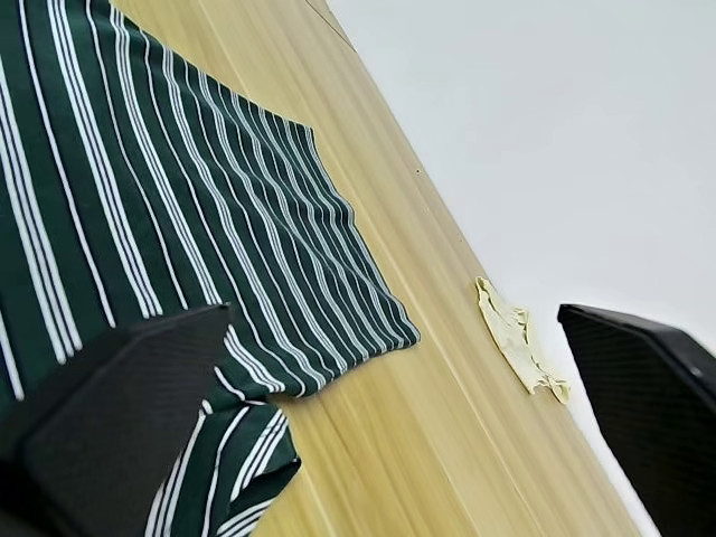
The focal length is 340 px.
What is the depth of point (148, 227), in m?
0.183
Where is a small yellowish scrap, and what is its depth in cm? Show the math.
Location: (516, 342)
Edge pixels: (483, 277), (545, 388)
Size in the image = √((545 − 483)² + (388 − 277)²) = 127 px
Real size ≈ 23.2 cm
Distance from the camera = focal length × real size ÷ size in the image = 340 × 23.2 ÷ 127 = 62.1 cm
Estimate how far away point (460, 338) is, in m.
0.470
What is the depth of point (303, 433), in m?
0.200
